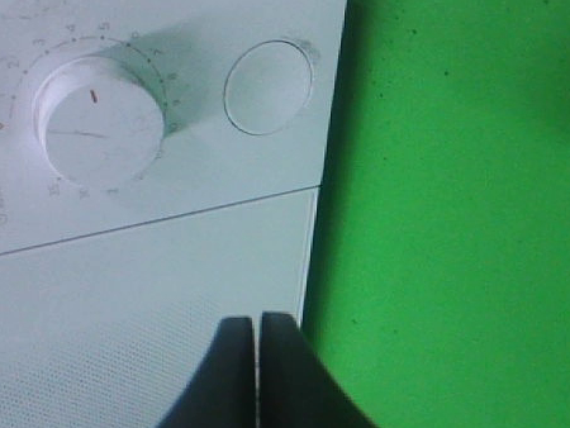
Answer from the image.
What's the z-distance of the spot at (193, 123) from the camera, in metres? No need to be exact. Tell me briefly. About 0.21 m.
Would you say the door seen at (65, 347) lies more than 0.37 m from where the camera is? No.
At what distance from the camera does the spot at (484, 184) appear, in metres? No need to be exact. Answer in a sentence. It's roughly 0.20 m from the lens.
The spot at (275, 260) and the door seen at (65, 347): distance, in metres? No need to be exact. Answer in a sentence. It comes to 0.09 m.
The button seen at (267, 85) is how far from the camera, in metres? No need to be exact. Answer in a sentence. It's about 0.21 m away.
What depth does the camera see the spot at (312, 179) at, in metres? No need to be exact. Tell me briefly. 0.25 m from the camera.
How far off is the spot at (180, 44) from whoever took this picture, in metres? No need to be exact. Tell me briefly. Maybe 0.19 m.
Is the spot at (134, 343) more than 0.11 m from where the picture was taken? Yes.
